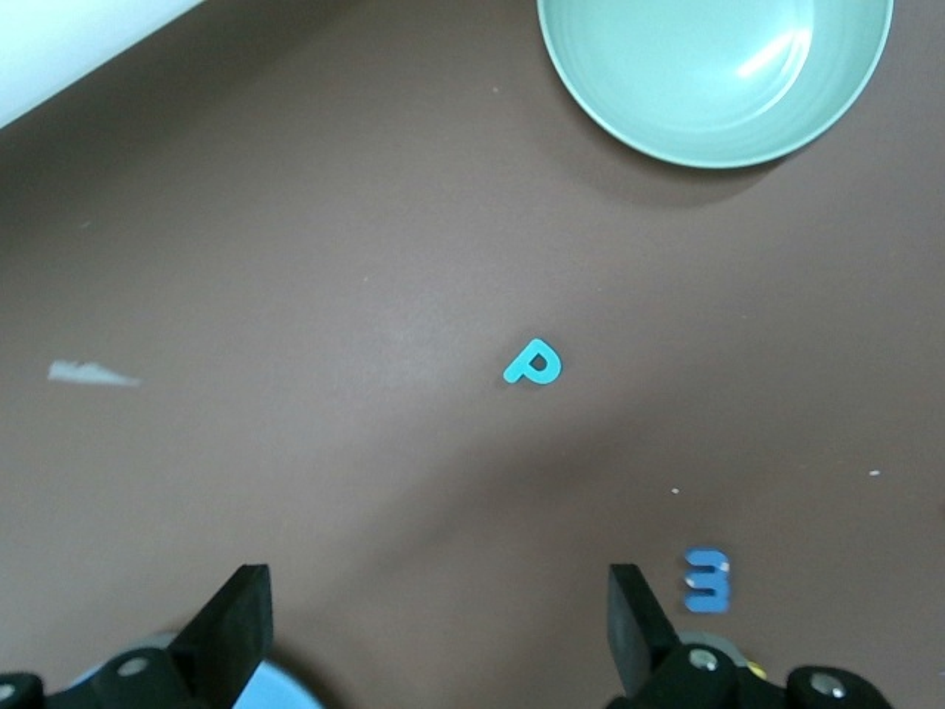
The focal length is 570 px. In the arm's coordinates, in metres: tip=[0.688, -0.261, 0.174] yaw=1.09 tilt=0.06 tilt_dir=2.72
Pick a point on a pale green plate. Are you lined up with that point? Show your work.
Pale green plate: pixel (718, 74)
Where the gripper would land: (461, 455)
Offset right in the image ≈ 0.159 m
Offset up in the image ≈ 0.227 m
Image right, in the arm's axes = (cos(yaw), sin(yaw)) = (cos(1.09), sin(1.09)) = (0.462, 0.887)
Image up, in the arm's axes = (-sin(yaw), cos(yaw)) = (-0.887, 0.462)
Move = offset right · image right + offset up · image up = 0.159 · (0.462, 0.887) + 0.227 · (-0.887, 0.462) = (-0.128, 0.246) m
New position = tip + move = (0.688, -0.261) + (-0.128, 0.246) = (0.560, -0.015) m
Distance to move = √((-0.128)² + 0.246²) = 0.277 m
Lined up (within 0.02 m)? 0.277 ≥ 0.02, so no
